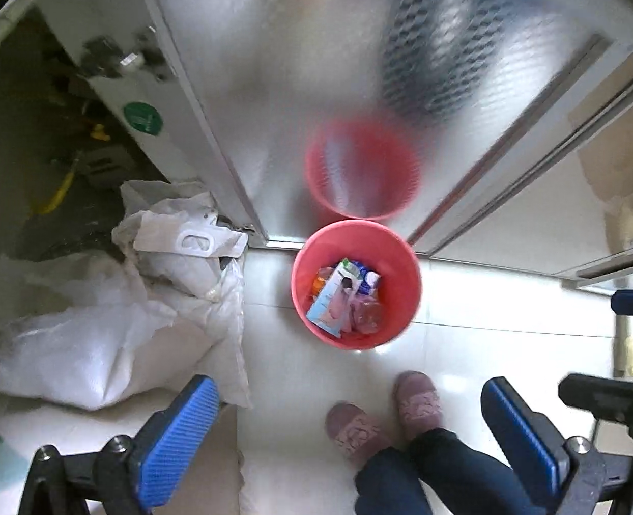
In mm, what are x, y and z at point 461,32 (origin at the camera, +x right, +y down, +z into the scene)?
(84, -143, 139)

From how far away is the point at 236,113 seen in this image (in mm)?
259

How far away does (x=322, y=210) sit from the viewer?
0.487 metres

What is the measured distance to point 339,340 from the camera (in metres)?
0.541

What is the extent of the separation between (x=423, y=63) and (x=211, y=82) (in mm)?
163

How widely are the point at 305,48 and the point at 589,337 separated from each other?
1053 mm

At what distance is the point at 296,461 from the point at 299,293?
41.0 centimetres

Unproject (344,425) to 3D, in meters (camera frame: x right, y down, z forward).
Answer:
(0.055, 0.359, 0.595)

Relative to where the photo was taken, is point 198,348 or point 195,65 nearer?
point 195,65

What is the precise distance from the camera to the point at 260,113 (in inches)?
10.18

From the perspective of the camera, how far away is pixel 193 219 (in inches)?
18.11

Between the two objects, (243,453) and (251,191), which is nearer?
(251,191)

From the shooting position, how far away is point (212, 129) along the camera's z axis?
0.283 metres

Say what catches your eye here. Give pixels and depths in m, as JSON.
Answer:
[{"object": "red bin", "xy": [398, 311], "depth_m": 0.547}, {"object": "white sacks", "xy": [104, 330], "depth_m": 0.267}]

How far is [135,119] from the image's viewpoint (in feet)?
0.830

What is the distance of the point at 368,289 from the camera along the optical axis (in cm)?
61.8

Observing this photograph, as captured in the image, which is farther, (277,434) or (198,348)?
(277,434)

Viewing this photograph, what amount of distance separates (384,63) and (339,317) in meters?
0.480
